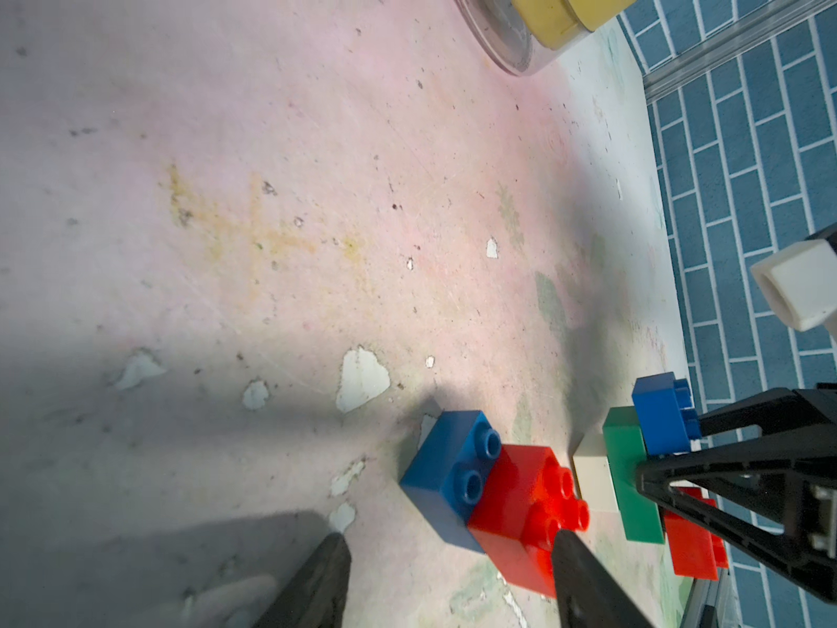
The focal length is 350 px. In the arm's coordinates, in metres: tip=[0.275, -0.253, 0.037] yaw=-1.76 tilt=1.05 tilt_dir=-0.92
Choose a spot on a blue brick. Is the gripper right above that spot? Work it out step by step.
Blue brick: pixel (445, 476)
Going straight down, the gripper lands at: (392, 521)
Error right in the image ≈ 0.006 m
Error up in the image ≈ 0.013 m
Image right, in the arm's axes = (cos(yaw), sin(yaw)) = (cos(-1.76), sin(-1.76)) = (-0.188, -0.982)
Image up, in the arm's axes = (-sin(yaw), cos(yaw)) = (0.982, -0.188)
Move = error right · image right + error up · image up = 0.006 · (-0.188, -0.982) + 0.013 · (0.982, -0.188) = (0.012, -0.008) m
Target = tip + move = (0.275, -0.253) + (0.012, -0.008) = (0.287, -0.261) m
Length of the move = √(0.012² + (-0.008)²) = 0.014 m
Lined up (within 0.02 m)? 0.014 < 0.02, so yes
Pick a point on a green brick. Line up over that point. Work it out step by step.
Green brick: pixel (623, 433)
Going straight down, the gripper lands at: (392, 521)
Error right in the image ≈ 0.133 m
Error up in the image ≈ 0.022 m
Image right, in the arm's axes = (cos(yaw), sin(yaw)) = (cos(-1.76), sin(-1.76)) = (-0.188, -0.982)
Image up, in the arm's axes = (-sin(yaw), cos(yaw)) = (0.982, -0.188)
Move = error right · image right + error up · image up = 0.133 · (-0.188, -0.982) + 0.022 · (0.982, -0.188) = (-0.003, -0.135) m
Target = tip + move = (0.275, -0.253) + (-0.003, -0.135) = (0.272, -0.388) m
Length of the move = √((-0.003)² + (-0.135)²) = 0.135 m
Lined up already (within 0.02 m)? 0.135 ≥ 0.02, so no
